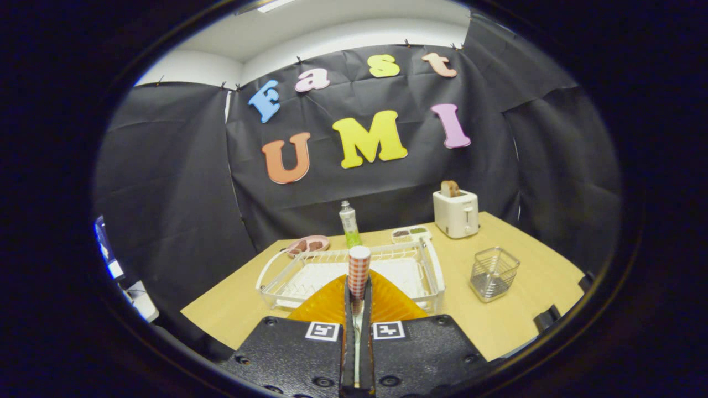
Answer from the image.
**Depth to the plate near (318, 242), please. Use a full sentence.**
The distance from the camera to the plate near (318, 242) is 0.815 meters.

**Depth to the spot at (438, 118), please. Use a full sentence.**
The distance from the camera to the spot at (438, 118) is 0.838 meters.

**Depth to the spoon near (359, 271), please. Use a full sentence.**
The distance from the camera to the spoon near (359, 271) is 0.104 meters.

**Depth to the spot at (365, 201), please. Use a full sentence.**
The distance from the camera to the spot at (365, 201) is 0.967 meters.

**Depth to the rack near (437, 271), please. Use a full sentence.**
The distance from the camera to the rack near (437, 271) is 0.294 meters.

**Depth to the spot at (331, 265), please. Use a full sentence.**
The distance from the camera to the spot at (331, 265) is 0.555 meters.

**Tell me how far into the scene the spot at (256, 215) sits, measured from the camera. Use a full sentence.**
The range from the camera to the spot at (256, 215) is 1.040 meters.

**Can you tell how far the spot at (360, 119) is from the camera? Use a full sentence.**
The depth of the spot at (360, 119) is 0.896 meters.

